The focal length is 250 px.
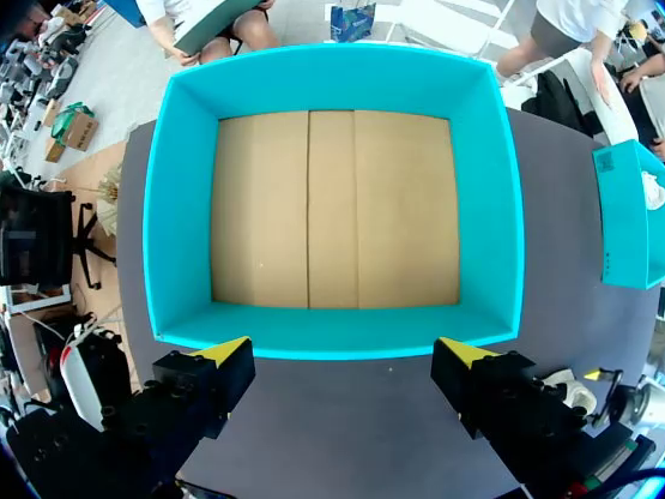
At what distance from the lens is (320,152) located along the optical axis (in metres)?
0.33

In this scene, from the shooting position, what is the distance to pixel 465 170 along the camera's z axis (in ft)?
0.97

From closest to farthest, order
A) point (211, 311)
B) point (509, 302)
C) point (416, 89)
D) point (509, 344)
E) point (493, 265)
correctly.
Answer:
point (509, 302) < point (493, 265) < point (416, 89) < point (211, 311) < point (509, 344)

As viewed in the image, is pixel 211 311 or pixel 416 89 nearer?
pixel 416 89

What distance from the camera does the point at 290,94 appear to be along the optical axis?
28.4 cm

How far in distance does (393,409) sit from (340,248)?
0.27 meters

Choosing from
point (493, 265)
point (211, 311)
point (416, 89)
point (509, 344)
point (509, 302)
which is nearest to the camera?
point (509, 302)

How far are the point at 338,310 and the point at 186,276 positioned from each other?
0.20 meters

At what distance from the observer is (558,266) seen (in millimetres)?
322

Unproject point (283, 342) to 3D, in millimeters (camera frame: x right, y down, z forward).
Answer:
(-46, 86, 221)

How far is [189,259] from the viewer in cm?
28.8

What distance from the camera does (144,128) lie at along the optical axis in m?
0.35

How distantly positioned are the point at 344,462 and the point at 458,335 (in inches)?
13.84

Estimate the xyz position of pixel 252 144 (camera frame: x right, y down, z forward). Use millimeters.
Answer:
(-118, -151, 333)

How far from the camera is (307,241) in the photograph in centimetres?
33.4

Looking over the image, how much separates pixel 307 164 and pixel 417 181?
153 mm

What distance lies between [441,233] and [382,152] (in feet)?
0.45

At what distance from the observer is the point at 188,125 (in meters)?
0.26

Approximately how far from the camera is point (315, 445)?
346mm

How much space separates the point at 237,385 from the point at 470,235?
310mm

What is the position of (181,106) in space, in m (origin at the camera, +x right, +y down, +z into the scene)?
(-0.188, -0.173, 0.234)

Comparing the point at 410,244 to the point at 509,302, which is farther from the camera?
the point at 410,244

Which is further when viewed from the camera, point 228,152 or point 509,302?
point 228,152
